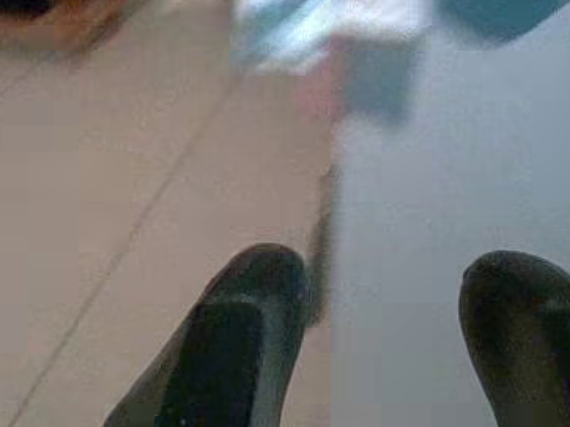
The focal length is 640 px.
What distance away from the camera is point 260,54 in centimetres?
44.7

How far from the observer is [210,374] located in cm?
6.7

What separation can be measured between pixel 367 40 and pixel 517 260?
1.415ft

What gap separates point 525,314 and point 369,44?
45.3 cm

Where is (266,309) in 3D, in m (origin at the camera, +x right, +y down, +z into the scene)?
(-0.002, 0.012, 0.079)

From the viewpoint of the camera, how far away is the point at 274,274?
92 millimetres

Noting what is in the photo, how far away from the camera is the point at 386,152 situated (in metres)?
0.565

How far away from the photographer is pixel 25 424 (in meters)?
0.949

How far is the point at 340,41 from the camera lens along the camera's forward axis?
0.470 m

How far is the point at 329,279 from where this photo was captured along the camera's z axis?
69.2 cm

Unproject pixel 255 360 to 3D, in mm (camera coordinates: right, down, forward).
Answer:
(-3, 16, 69)

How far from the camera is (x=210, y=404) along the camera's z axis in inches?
2.50

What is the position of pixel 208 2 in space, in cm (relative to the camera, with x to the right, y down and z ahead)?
(-5.0, -14.2, 43.6)

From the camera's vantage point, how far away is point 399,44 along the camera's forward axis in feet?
1.637

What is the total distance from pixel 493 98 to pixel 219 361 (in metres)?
0.486

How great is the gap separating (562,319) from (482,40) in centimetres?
44.7
